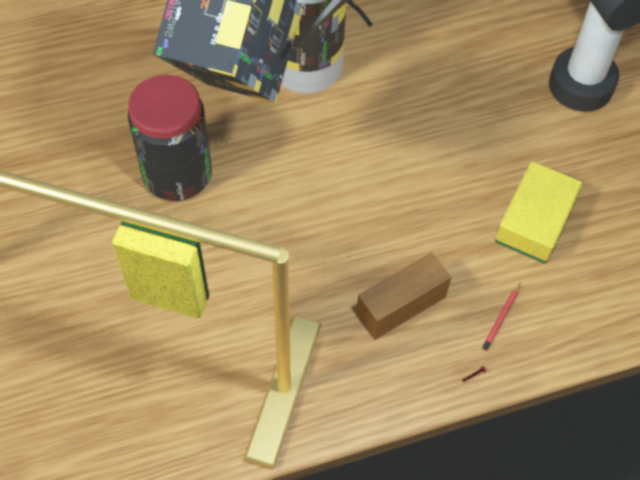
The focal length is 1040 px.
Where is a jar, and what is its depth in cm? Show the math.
Location: (170, 137)
Edges: (134, 144), (206, 130)
Size in the image = sqrt((206 - 134)^2 + (144 - 130)^2) = 73 px
Physical size ≈ 7.7 cm
Distance from the camera = focal length * physical size / size in the image = 1040 * 7.7 / 73 = 109.7 cm
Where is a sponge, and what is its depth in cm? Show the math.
Location: (538, 212)
Edges: (519, 252), (556, 171)
Size in the image = sqrt((556 - 519)^2 + (252 - 171)^2) = 89 px
Physical size ≈ 10.0 cm
Distance from the camera = focal length * physical size / size in the image = 1040 * 10.0 / 89 = 116.9 cm
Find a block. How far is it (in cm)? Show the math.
Location: (403, 295)
Edges: (360, 320), (445, 269)
Size in the image = sqrt((445 - 360)^2 + (320 - 269)^2) = 99 px
Physical size ≈ 10.2 cm
Distance from the camera = focal length * physical size / size in the image = 1040 * 10.2 / 99 = 107.2 cm
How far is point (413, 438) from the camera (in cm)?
104.8
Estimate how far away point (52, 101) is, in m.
1.23
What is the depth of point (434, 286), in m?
1.06
